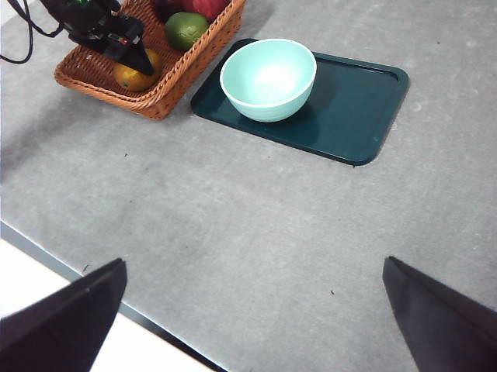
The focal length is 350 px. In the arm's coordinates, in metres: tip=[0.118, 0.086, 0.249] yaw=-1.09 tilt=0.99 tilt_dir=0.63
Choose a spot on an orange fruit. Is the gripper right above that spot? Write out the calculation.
Orange fruit: at (133, 76)
Spot straight below the gripper: (311, 365)
Gap right in the image ≈ -0.209 m
Gap up in the image ≈ 0.358 m
Image right, in the arm's axes = (cos(yaw), sin(yaw)) = (cos(-1.09), sin(-1.09)) = (0.462, -0.887)
Image up, in the arm's axes = (-sin(yaw), cos(yaw)) = (0.887, 0.462)
Move = gap right · image right + gap up · image up = -0.209 · (0.462, -0.887) + 0.358 · (0.887, 0.462) = (0.221, 0.351) m
New position = tip + move = (0.118, 0.086) + (0.221, 0.351) = (0.339, 0.437) m
Distance to move = √(0.221² + 0.351²) = 0.415 m
Lined up (within 0.02 m)? 0.415 ≥ 0.02, so no
